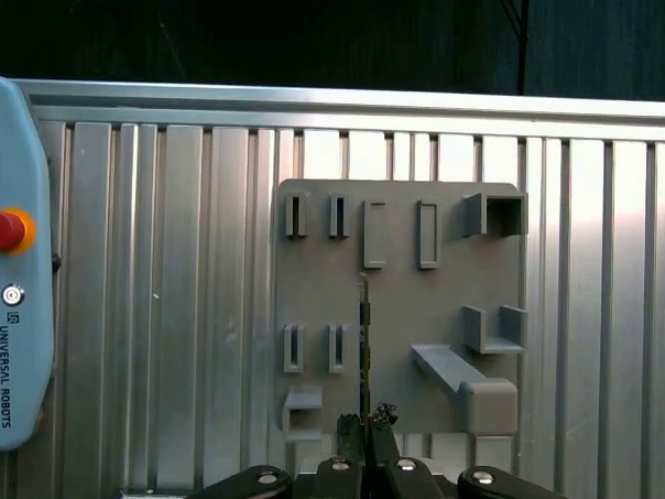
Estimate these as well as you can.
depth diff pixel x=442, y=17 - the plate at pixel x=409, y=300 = 840 millimetres
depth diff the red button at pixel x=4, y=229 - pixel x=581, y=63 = -908 millimetres
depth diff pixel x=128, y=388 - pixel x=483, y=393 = 136 millimetres
